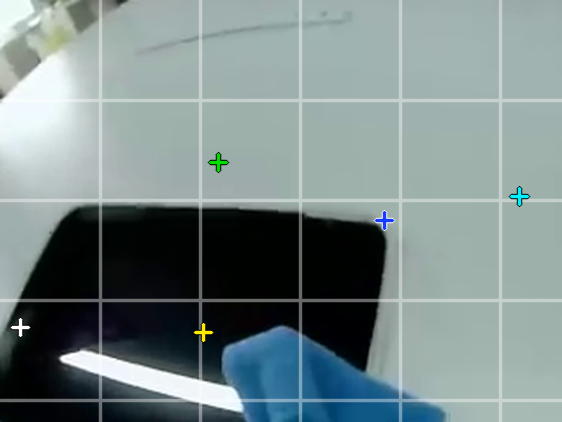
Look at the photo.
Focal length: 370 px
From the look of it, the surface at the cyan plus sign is 18.6 centimeters from the camera.
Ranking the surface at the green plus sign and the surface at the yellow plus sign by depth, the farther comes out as the surface at the green plus sign.
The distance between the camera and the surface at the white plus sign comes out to 19.1 centimeters.
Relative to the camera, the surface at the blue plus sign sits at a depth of 19.0 centimeters.
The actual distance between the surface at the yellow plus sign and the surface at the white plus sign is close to 13.7 centimeters.
